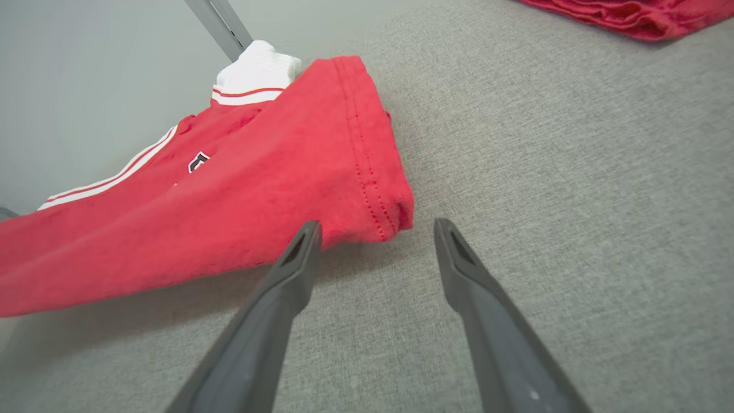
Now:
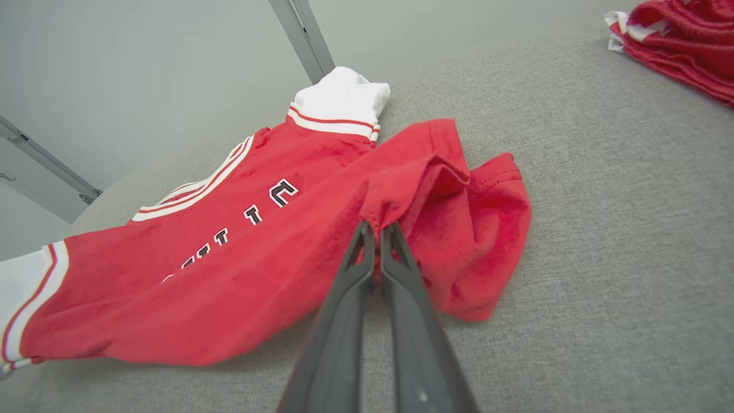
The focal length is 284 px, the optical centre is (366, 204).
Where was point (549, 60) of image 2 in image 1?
[441, 13]
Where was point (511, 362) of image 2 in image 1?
[395, 285]
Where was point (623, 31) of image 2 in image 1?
out of view
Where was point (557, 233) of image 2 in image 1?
[436, 162]
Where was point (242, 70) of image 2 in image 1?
[166, 72]
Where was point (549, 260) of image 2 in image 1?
[429, 187]
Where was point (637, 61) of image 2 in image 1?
[516, 0]
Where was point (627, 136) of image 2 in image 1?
[501, 66]
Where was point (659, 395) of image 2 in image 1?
[524, 287]
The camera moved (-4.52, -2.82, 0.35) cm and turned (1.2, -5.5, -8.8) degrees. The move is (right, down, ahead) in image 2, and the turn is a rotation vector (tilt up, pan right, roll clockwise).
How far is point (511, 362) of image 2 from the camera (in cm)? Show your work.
Same point in image 1: (395, 285)
Lens distortion: small
Corrected for the turn = (395, 285) rotated by (-1.2, 5.5, 8.8) degrees = (410, 298)
Shift in x = 410 - 511 = -101 px
Pixels from centre = 410 - 366 = 44 px
Depth = (focal length * move right - pixels from centre * move ahead) / shift = (284 * (-4.52) - 44 * 0.35) / (-101) = (-1283.68 - 15.4) / (-101) = -1299.08 / (-101) = 12.9 cm
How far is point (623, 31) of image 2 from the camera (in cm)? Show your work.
Same point in image 1: out of view, so can't triangulate
Estimated depth: about 22.1 cm
